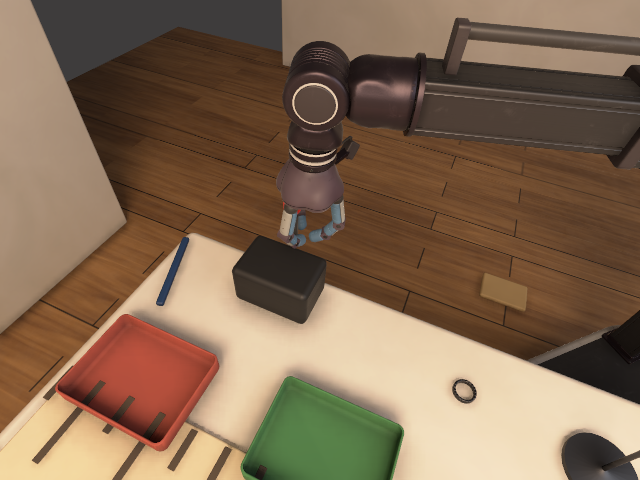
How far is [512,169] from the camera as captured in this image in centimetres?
218.0

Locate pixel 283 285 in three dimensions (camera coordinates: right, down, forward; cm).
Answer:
(-5.5, 6.8, 58.3)

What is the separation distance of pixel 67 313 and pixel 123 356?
3.501 feet

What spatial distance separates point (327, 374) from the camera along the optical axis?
576 millimetres

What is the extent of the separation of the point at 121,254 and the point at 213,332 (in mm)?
1206

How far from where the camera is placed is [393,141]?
230.4 cm

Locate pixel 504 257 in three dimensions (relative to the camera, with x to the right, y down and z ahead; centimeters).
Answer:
(81.8, 7.8, 172.7)

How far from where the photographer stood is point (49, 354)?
1.31m

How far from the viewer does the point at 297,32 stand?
2695 millimetres

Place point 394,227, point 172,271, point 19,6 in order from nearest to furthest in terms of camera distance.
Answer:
1. point 172,271
2. point 19,6
3. point 394,227

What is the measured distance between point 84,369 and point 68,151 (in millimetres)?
1091

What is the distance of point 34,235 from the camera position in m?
1.34

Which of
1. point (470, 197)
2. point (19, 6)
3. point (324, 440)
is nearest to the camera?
point (324, 440)

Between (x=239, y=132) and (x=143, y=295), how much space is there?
1789mm

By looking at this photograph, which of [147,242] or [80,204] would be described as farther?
[147,242]

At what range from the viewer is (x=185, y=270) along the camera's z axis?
2.265 feet

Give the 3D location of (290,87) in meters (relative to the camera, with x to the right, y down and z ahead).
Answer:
(-0.029, -0.150, 0.382)

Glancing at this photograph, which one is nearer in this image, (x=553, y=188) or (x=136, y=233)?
(x=136, y=233)

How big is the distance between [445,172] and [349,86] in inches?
73.77

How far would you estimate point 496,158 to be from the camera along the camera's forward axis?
224.4 cm

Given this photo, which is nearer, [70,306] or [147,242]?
[70,306]

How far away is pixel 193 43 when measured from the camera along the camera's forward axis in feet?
10.14

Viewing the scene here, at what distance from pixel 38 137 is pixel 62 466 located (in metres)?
1.14
